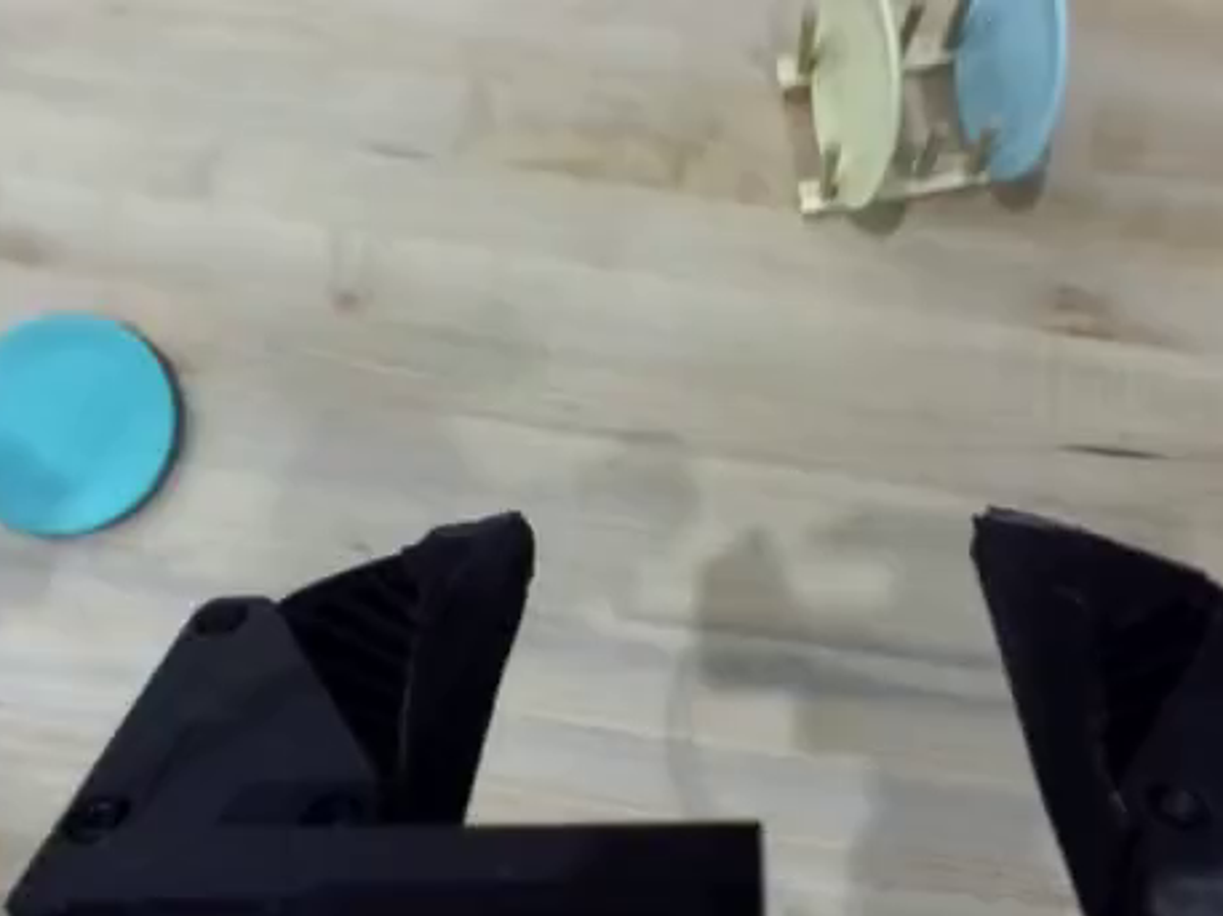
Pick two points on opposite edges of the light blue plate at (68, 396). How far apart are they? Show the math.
Physical size ~ 11.6 cm
Edge pixels: (64, 313), (64, 535)
Size in the image = 535 - 313 = 222 px
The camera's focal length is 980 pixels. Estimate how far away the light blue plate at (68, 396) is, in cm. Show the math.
Distance = focal length * physical size / size in the image = 980 * 11.6 / 222 = 51.2 cm
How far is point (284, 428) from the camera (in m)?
0.507
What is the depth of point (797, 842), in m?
0.488
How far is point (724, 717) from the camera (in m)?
0.493
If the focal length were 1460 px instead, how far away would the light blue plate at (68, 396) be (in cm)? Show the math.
Distance = focal length * physical size / size in the image = 1460 * 11.6 / 222 = 76.3 cm
